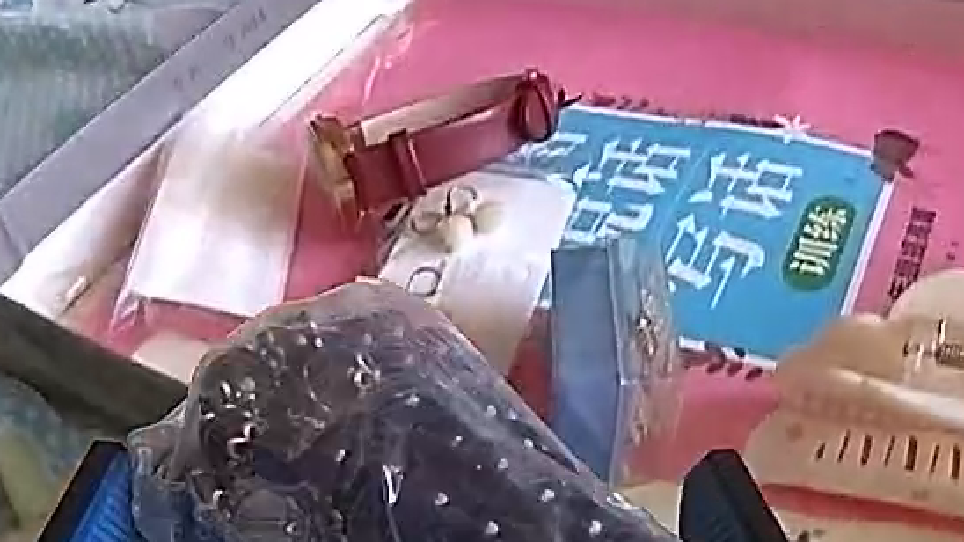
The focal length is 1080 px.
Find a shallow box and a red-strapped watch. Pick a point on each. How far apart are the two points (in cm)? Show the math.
Shallow box: pixel (936, 102), depth ≈ 29.5 cm
Red-strapped watch: pixel (370, 166), depth ≈ 27.4 cm
Gap across the image ≈ 16.8 cm
Depth gap = 29.5 - 27.4 = 2.1 cm
Distance = √(gap across the image² + depth gap²) = √(16.8² + 2.1²) = 16.9 cm
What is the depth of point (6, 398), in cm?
26.7
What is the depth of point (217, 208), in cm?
29.1
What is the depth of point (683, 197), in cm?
27.8
